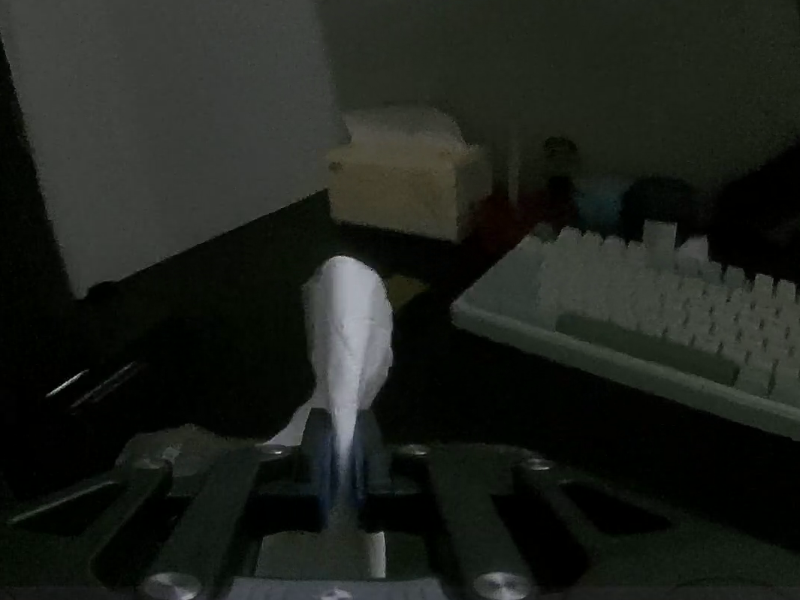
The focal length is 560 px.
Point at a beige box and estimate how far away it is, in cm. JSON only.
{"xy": [418, 188], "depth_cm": 49.2}
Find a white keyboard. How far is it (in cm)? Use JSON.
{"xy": [760, 351], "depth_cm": 25.4}
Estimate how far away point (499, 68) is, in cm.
56.6
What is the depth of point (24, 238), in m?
1.103
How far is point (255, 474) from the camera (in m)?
0.085
